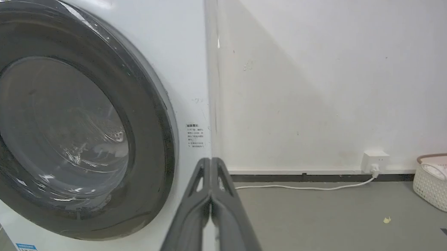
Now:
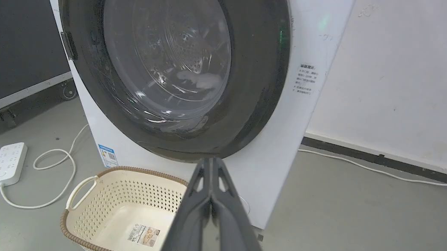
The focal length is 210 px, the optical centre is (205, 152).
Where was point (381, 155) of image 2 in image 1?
[304, 173]
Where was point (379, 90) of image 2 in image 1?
[280, 122]
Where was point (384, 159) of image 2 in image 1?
[307, 176]
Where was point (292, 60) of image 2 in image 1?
[178, 122]
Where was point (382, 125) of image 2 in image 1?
[293, 149]
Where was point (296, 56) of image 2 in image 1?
[180, 119]
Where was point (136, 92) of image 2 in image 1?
[43, 176]
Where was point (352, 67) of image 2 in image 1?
[253, 110]
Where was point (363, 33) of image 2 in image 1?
[251, 82]
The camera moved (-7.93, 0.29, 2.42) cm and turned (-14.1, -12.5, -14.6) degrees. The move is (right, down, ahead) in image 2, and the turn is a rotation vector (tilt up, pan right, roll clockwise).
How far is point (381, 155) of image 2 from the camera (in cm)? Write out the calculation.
Match in image 1: (304, 173)
Lens distortion: too large to triangulate
Depth by eye ~ 85.9 cm
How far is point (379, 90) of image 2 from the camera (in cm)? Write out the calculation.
Match in image 1: (280, 122)
Lens distortion: too large to triangulate
Depth by eye ~ 74.3 cm
